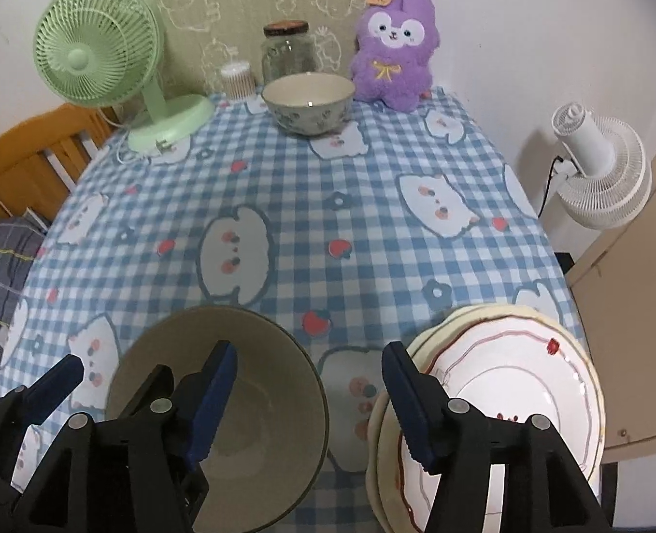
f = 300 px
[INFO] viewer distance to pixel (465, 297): 25.1 cm
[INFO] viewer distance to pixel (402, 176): 33.8 cm
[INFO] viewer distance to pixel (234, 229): 29.7 cm
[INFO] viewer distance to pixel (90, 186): 35.8 cm
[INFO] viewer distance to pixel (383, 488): 13.6 cm
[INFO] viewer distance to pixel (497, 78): 46.7 cm
